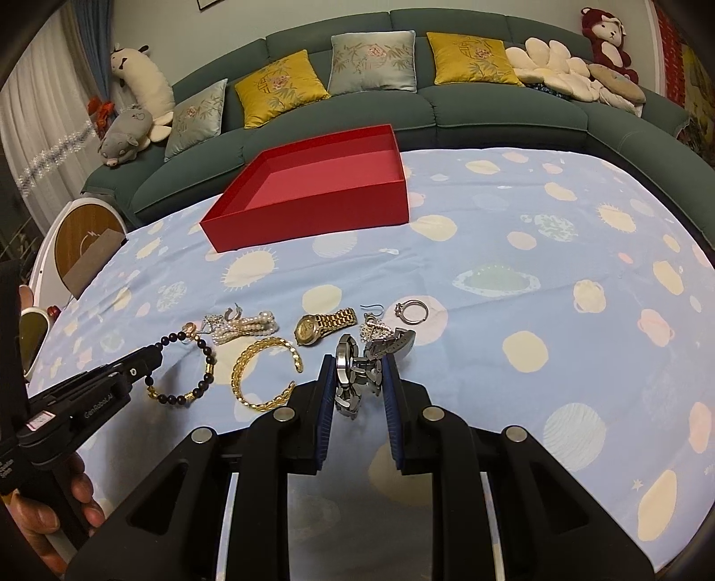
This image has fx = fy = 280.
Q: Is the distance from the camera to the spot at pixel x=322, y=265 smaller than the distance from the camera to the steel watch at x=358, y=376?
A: no
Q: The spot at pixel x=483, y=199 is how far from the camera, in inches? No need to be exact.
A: 11 inches
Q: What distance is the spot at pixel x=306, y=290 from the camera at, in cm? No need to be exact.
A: 24 centimetres
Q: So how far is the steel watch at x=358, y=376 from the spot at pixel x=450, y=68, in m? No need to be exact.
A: 1.37 metres
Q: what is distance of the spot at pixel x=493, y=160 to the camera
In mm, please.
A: 351 millimetres
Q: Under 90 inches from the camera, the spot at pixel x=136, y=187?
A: yes
